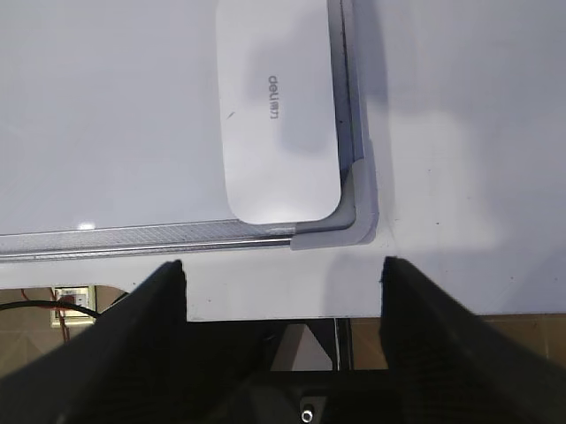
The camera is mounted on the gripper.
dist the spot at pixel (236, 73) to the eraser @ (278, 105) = 2.9 cm
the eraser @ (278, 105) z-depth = 23.1 cm
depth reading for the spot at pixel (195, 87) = 27.5 cm
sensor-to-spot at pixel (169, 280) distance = 10.3 cm
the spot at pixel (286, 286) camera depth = 27.0 cm
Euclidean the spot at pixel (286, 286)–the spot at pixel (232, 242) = 4.4 cm
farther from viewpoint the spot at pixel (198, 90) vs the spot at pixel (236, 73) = the spot at pixel (198, 90)
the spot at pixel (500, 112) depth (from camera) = 25.7 cm
